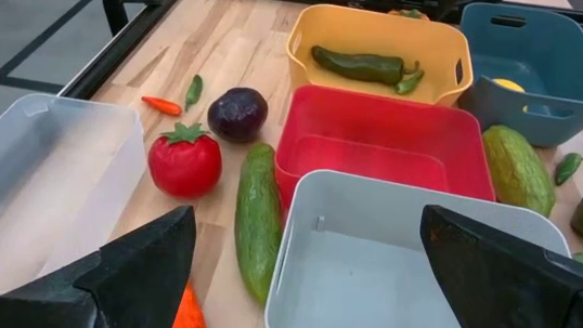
1. Which is further into the scene, the spot at pixel column 135, row 103 or the spot at pixel column 470, row 304?
A. the spot at pixel column 135, row 103 B. the spot at pixel column 470, row 304
A
2. Checking: how far is the spot at pixel column 113, row 213 from my camera right now?
A. 200 mm B. 318 mm C. 505 mm D. 801 mm
B
3. Tell me the distance from the viewpoint to the spot at pixel column 506, row 92.
A. 584 mm B. 908 mm C. 376 mm D. 242 mm
C
4. Distance of the spot at pixel column 125, row 317 from the lens?
A. 38 mm B. 66 mm
B
